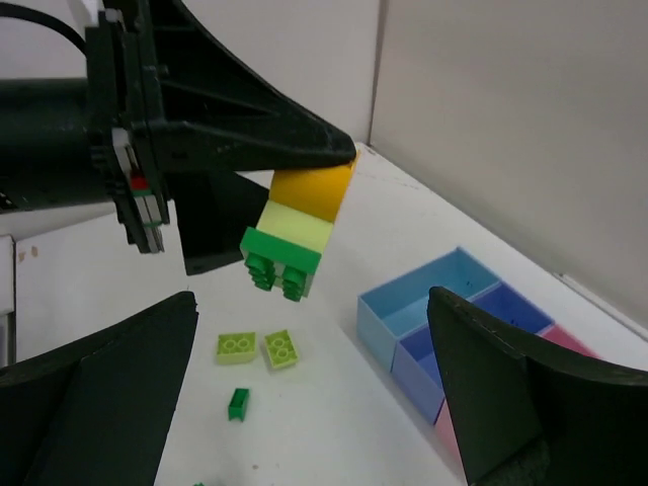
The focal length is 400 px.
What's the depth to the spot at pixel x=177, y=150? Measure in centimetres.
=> 13.8 centimetres
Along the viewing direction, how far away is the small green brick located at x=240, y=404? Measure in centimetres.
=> 42.9 centimetres
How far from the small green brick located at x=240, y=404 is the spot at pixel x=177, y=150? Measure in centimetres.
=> 35.8 centimetres
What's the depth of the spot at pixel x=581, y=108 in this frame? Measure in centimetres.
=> 52.5 centimetres
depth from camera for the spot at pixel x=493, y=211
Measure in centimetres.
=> 71.6 centimetres
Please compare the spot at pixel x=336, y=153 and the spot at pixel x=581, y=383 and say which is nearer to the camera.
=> the spot at pixel x=581, y=383
